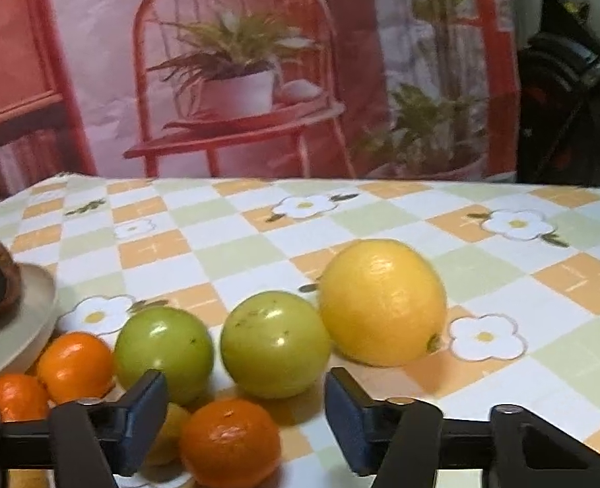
Q: distance the spot at (56,242) and the checked flower tablecloth at pixel (566,277)
(in metres) A rough figure will do. Digits only.
A: 0.42
Q: camera to the checked flower tablecloth at pixel (566,277) longer than camera to the spot at (229,11)?
A: No
Q: does the big yellow citrus at pixel (383,300) sit closer to the lens than the spot at (132,63) does
A: Yes
Q: I want to know how far the spot at (568,29) is from the big yellow citrus at pixel (383,300). (in metres) A rough figure will do. Digits only.
A: 1.19
Q: how far behind the spot at (56,242), depth-wise, is the spot at (590,39)? (in metres) A rough figure will do. Digits only.
A: 0.54
Q: Could you figure out which of the spot at (37,319) and the spot at (568,29) is farther away?
A: spot at (568,29)
Q: Please give distance of the spot at (590,39) from the spot at (18,450). (in metres) A rough figure will do. Digits only.
A: 1.29
